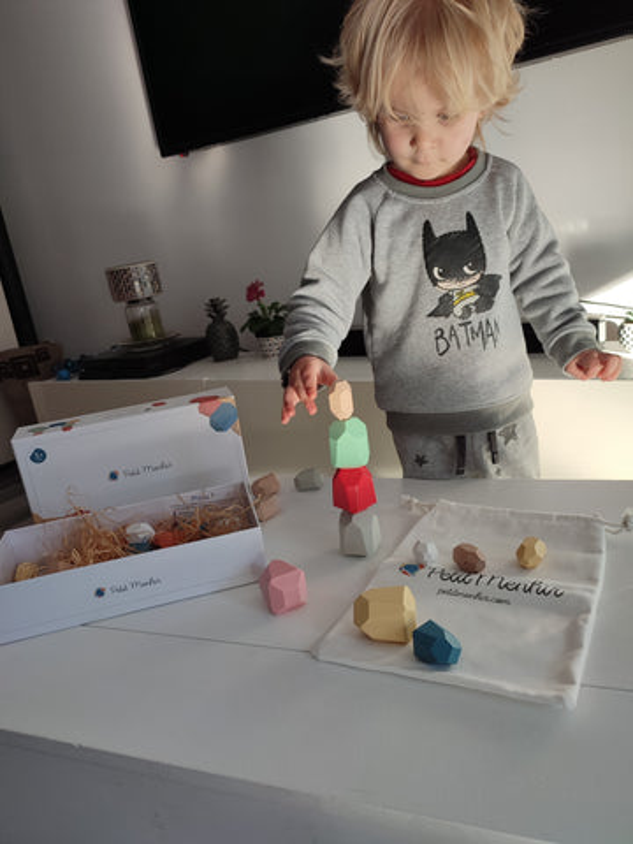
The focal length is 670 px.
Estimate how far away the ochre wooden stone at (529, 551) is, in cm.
64.5
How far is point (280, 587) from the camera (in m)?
0.632
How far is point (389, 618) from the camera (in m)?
0.560
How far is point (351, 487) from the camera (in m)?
0.719
